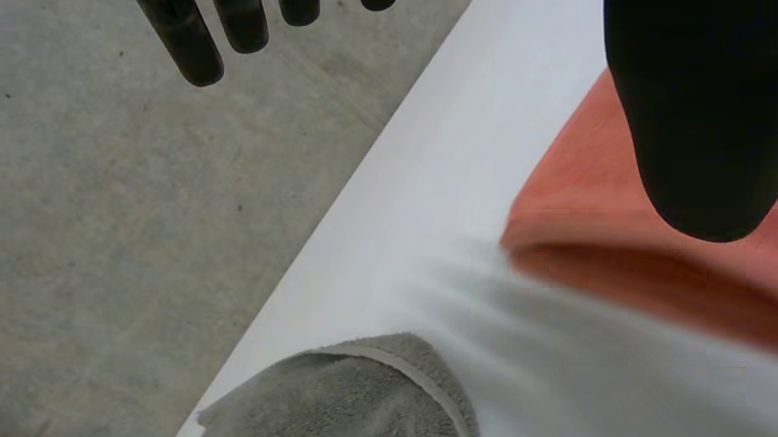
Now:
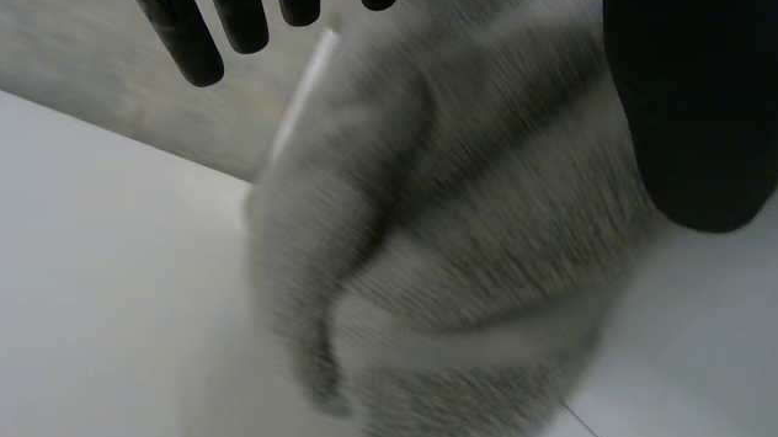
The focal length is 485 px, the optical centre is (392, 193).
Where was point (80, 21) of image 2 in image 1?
[16, 352]
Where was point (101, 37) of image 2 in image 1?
[30, 364]
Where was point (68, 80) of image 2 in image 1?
out of view
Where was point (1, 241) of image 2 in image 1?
out of view
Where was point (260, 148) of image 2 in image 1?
out of view
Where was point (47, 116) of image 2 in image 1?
out of view
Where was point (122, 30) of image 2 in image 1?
[50, 358]
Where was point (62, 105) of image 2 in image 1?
out of view
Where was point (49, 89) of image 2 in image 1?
out of view
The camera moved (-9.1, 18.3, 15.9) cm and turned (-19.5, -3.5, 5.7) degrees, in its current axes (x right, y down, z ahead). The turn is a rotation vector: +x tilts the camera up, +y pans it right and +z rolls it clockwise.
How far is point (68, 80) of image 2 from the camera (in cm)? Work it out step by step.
Same point in image 1: out of view, so can't triangulate
Depth ≈ 45.0 cm
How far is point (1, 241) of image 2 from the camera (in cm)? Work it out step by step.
Same point in image 1: out of view, so can't triangulate
Depth ≈ 27.2 cm
